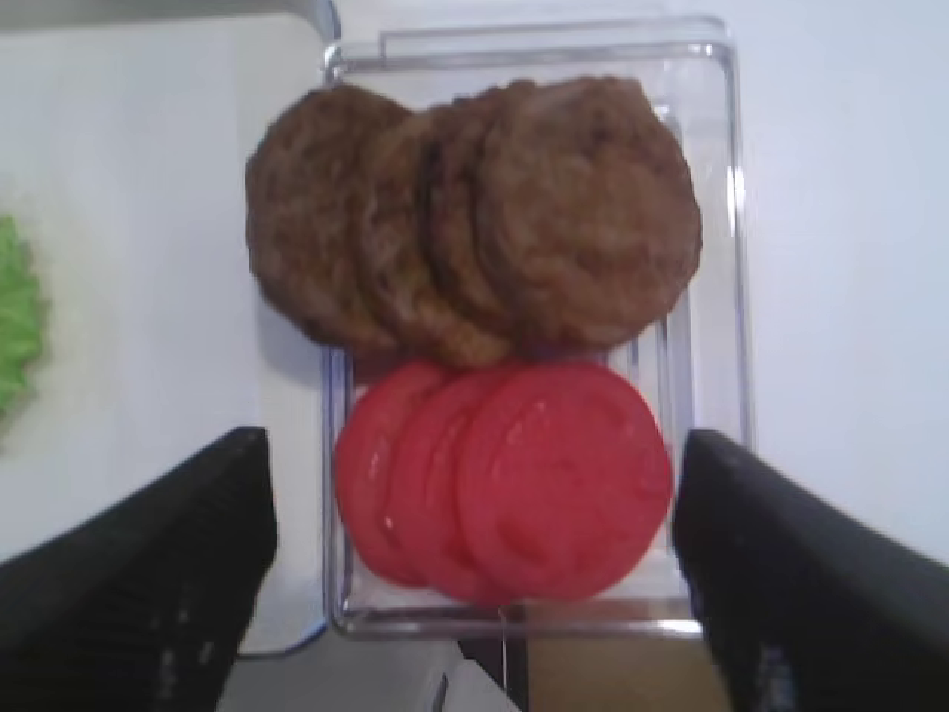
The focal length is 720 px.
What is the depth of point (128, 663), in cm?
7.5
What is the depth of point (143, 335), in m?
0.279
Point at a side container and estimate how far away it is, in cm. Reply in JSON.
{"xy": [712, 224], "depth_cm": 26.9}
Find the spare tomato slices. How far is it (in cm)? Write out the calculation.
Location: (512, 475)
Edge pixels: (504, 367), (504, 602)
Span in pixels = 602 − 367 = 235 px
True span ≈ 7.4 cm
Distance from the camera = focal length × true span ÷ span in pixels = 720 × 7.4 ÷ 235 = 22.7 cm
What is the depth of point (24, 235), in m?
0.285
